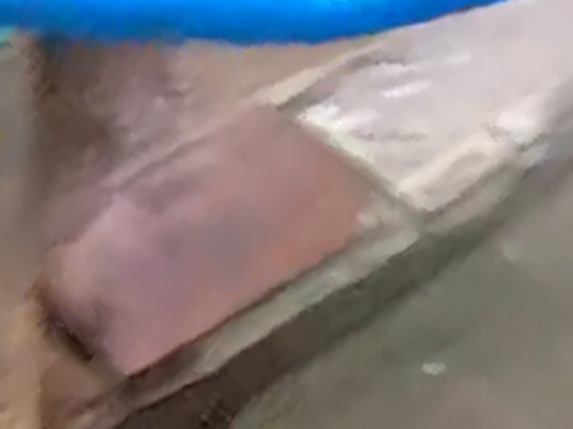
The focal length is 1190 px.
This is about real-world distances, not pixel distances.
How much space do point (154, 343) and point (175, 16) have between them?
109.0 cm

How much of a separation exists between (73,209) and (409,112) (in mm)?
470

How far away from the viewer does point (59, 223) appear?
1580mm

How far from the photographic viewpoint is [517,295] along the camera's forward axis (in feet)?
5.693

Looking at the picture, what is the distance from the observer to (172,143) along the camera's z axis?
159.2 centimetres

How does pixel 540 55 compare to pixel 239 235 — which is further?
pixel 540 55

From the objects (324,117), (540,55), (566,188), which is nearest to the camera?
(324,117)

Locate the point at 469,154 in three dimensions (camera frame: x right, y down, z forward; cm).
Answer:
(24.8, -8.1, 165.3)

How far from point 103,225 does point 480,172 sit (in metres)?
0.520

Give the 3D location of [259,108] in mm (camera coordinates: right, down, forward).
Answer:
(-37, -139, 1571)

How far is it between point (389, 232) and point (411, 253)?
1.93 inches

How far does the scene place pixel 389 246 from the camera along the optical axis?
5.343 feet

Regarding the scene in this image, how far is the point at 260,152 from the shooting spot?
5.260 feet

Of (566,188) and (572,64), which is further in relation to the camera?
(572,64)

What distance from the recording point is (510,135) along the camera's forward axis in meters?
1.685

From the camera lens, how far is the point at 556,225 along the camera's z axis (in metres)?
1.760

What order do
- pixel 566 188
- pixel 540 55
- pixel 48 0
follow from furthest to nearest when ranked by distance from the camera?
pixel 540 55, pixel 566 188, pixel 48 0

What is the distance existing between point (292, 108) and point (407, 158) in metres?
0.170

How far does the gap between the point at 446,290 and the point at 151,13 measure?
117.7 cm

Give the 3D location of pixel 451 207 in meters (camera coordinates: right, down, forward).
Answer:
(0.225, -0.009, 1.648)

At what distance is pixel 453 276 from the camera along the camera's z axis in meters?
1.695

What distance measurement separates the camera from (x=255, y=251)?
164.4 centimetres

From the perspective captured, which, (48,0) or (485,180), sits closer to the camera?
(48,0)
